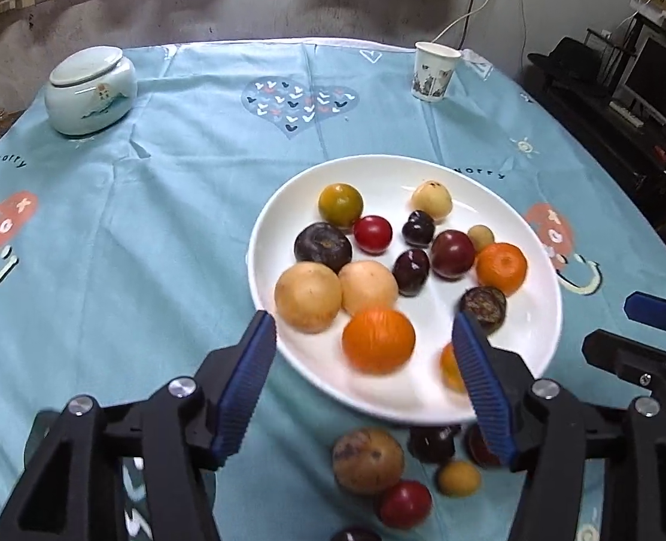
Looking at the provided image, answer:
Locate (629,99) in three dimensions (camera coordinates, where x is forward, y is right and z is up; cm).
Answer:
(106.8, 127.8, 69.5)

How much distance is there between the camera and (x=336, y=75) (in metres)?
0.520

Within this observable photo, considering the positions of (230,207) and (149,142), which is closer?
(230,207)

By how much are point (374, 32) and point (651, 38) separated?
1177 mm

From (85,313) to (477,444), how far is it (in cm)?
29.8

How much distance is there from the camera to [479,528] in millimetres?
186

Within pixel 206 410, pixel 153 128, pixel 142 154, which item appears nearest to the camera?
pixel 206 410

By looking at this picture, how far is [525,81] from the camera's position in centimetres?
119.5

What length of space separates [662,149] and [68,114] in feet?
4.637

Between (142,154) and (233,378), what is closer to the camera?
(233,378)

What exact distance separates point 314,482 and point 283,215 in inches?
8.06

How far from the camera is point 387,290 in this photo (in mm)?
260

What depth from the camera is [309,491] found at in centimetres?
19.8

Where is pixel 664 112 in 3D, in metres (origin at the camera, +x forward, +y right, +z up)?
(0.881, 1.280, 0.564)

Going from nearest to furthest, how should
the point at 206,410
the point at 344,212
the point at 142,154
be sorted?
the point at 206,410 < the point at 344,212 < the point at 142,154

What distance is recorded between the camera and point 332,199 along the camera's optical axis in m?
0.298

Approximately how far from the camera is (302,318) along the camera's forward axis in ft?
0.789

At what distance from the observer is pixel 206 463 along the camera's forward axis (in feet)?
0.227

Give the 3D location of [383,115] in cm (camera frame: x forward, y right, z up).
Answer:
(46.9, 6.8, 21.2)

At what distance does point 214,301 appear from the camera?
271 mm

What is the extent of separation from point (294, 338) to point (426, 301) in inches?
4.36
